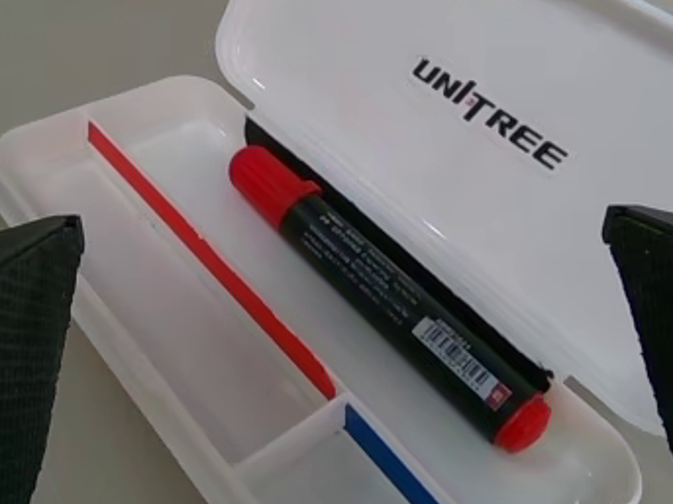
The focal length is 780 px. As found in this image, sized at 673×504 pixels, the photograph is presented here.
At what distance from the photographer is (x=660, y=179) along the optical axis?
18.2 centimetres

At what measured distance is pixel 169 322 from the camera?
223 millimetres

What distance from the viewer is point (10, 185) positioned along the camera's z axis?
226 millimetres

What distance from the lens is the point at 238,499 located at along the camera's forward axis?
0.561ft

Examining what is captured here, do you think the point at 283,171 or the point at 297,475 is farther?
the point at 283,171

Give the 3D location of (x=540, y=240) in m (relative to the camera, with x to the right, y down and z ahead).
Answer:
(0.053, -0.003, 0.206)

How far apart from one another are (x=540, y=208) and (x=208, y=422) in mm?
102

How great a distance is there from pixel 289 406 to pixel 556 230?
8.3 centimetres

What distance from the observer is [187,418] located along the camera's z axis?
0.181m

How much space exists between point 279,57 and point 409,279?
0.291 feet

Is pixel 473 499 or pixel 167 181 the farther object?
pixel 167 181

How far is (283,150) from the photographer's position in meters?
0.252

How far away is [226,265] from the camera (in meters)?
0.220

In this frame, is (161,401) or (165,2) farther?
(165,2)

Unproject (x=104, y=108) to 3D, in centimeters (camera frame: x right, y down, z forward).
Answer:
(-7.7, -4.8, 25.1)

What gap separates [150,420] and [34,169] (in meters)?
0.098

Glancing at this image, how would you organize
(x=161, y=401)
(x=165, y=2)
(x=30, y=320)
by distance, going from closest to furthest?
(x=30, y=320) < (x=161, y=401) < (x=165, y=2)

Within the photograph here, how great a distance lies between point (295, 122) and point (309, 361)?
0.288 feet

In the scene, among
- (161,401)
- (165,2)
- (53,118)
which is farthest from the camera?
(165,2)

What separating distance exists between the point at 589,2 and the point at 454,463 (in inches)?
4.65

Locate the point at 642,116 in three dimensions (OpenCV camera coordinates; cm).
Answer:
(7.1, -3.2, 18.2)

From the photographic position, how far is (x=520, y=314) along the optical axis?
213 millimetres

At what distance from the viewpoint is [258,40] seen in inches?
10.10
